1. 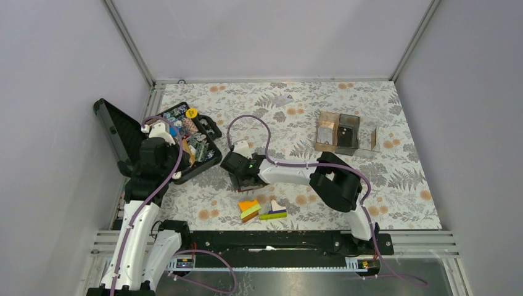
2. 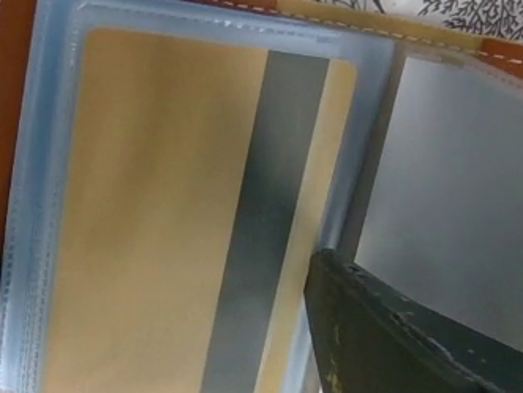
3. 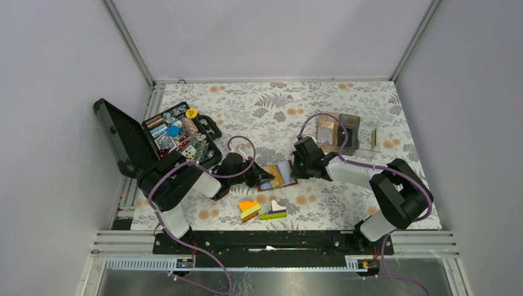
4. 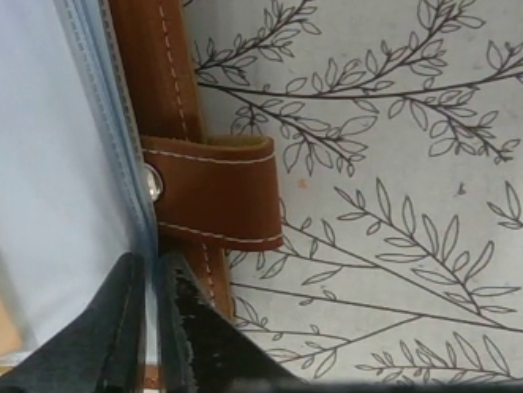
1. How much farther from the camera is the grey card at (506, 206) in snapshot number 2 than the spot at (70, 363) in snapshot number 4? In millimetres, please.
48 mm
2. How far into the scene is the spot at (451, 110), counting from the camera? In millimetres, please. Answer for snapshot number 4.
132 mm
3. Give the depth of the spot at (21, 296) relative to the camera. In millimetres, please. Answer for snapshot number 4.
157 mm
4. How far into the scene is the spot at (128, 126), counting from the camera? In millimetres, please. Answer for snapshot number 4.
133 mm
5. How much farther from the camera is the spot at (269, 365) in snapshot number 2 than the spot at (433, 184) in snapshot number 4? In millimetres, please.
21 mm
